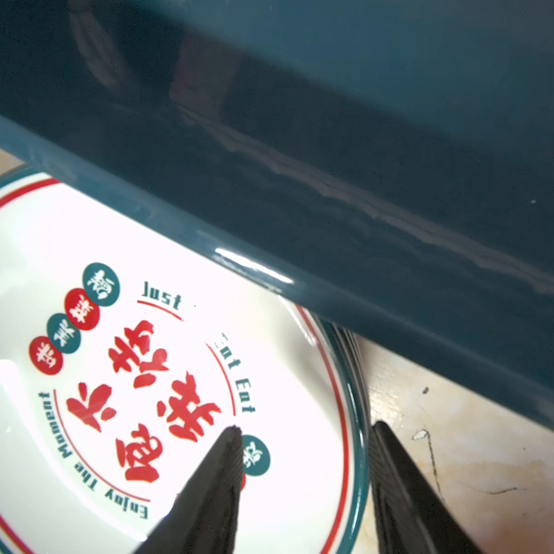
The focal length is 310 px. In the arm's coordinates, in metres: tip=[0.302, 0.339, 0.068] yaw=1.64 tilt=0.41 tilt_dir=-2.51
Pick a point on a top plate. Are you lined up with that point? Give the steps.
Top plate: pixel (141, 384)
Where the gripper would land: (317, 393)
Offset right in the image ≈ -0.085 m
Offset up in the image ≈ -0.009 m, ignoring height (the point only appears above the landing spot because of the viewpoint)
Image right, in the arm's axes = (cos(yaw), sin(yaw)) = (cos(1.64), sin(1.64)) = (-0.069, 0.998)
Image up, in the arm's axes = (-sin(yaw), cos(yaw)) = (-0.998, -0.069)
Move = offset right × image right + offset up × image up = -0.085 × (-0.069, 0.998) + (-0.009) × (-0.998, -0.069) = (0.015, -0.084) m
New position = tip + move = (0.302, 0.339) + (0.015, -0.084) = (0.317, 0.255) m
Distance to move = √(0.015² + (-0.084)²) = 0.085 m
Lined up (within 0.02 m)? 0.085 ≥ 0.02, so no
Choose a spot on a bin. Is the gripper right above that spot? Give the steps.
Bin: pixel (449, 144)
Where the gripper would land: (317, 393)
Offset right in the image ≈ 0.047 m
Offset up in the image ≈ 0.090 m
Image right, in the arm's axes = (cos(yaw), sin(yaw)) = (cos(1.64), sin(1.64)) = (-0.069, 0.998)
Image up, in the arm's axes = (-sin(yaw), cos(yaw)) = (-0.998, -0.069)
Move = offset right × image right + offset up × image up = 0.047 × (-0.069, 0.998) + 0.090 × (-0.998, -0.069) = (-0.093, 0.041) m
New position = tip + move = (0.302, 0.339) + (-0.093, 0.041) = (0.209, 0.380) m
Distance to move = √((-0.093)² + 0.041²) = 0.102 m
Lined up (within 0.02 m)? 0.102 ≥ 0.02, so no
